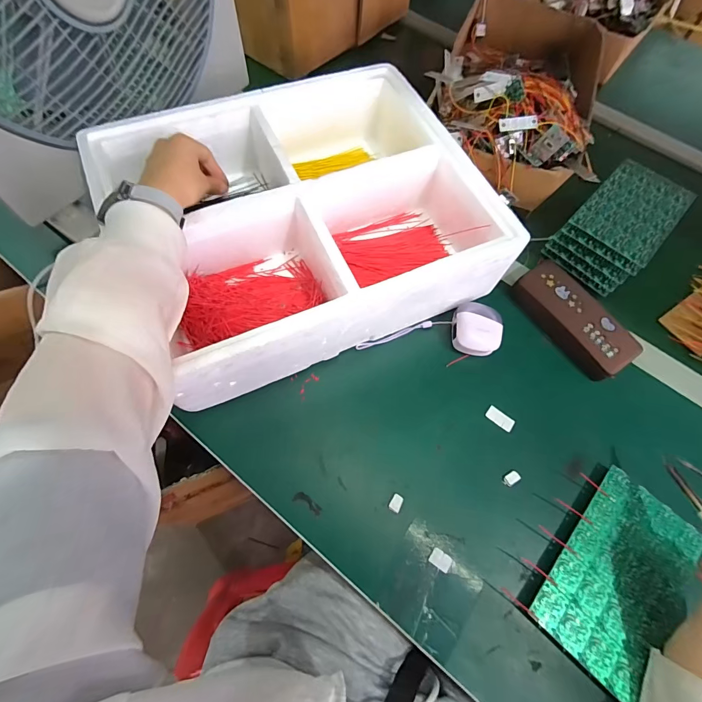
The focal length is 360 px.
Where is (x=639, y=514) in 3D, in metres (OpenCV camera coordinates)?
(0.289, 0.164, 0.361)

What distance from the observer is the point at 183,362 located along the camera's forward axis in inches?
11.83

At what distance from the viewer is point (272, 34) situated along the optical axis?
58.3 centimetres

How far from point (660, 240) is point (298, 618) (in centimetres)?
62.9

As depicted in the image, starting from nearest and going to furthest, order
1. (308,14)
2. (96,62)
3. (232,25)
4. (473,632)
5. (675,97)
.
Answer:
(473,632)
(96,62)
(232,25)
(308,14)
(675,97)

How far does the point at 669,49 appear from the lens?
766mm

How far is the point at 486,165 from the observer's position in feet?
1.570

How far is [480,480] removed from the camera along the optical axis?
0.380 metres

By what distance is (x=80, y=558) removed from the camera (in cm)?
17.7

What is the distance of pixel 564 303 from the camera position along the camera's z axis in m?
0.435

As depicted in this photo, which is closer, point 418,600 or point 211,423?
point 418,600

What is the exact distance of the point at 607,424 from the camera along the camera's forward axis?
412 mm

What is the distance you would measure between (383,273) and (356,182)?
112mm

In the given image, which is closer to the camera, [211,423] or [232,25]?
[211,423]

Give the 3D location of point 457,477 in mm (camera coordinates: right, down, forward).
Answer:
(113, 133, 379)

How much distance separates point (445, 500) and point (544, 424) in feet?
0.484

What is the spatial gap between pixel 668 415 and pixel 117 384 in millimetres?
549

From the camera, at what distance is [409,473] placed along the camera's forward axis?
0.379m

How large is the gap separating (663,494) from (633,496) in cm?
3.4

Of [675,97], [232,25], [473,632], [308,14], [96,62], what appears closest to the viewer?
[473,632]

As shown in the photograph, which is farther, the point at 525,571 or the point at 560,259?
the point at 560,259

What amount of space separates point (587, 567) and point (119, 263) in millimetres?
476

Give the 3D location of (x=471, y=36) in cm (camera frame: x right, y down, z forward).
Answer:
(22.3, -58.4, 66.7)
